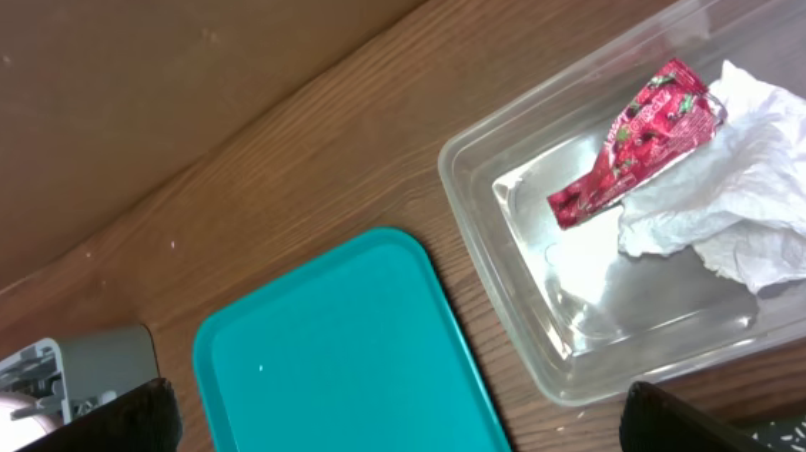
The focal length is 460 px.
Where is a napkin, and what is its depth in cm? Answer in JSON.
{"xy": [755, 201], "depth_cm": 27.0}
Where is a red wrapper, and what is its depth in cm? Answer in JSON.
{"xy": [666, 123], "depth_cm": 31.5}
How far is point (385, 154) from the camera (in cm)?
45.1
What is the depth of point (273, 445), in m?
0.475
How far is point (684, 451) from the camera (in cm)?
7.4
